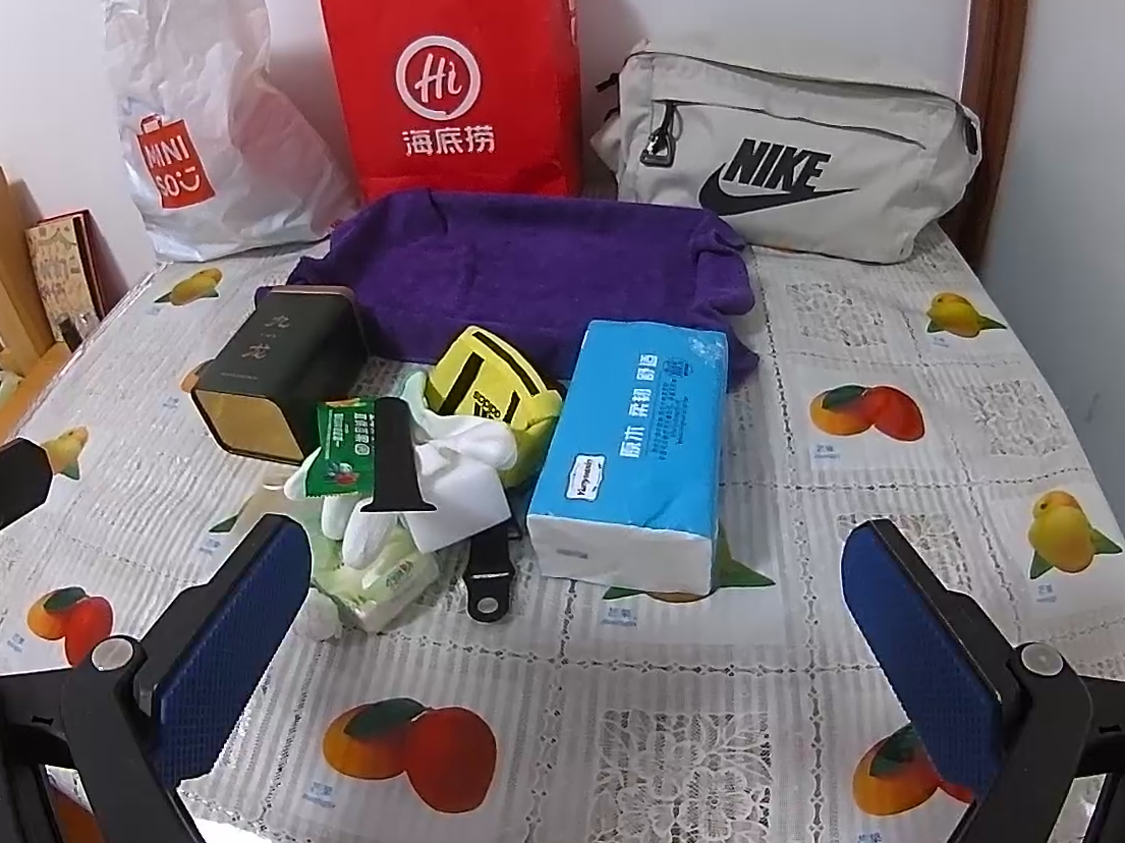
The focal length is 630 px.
Could the gripper sweep through the whole left half of the photo and hit the grey Nike pouch? -> No
For a product photo, which of the grey Nike pouch or the blue tissue box at (623, 505) would fit in the smaller light tent? -> The blue tissue box
If the robot kept only the left half of the image, would the grey Nike pouch still be visible? -> No
Should a claim that the blue tissue box at (623, 505) takes up more space than the grey Nike pouch be corrected? -> Yes
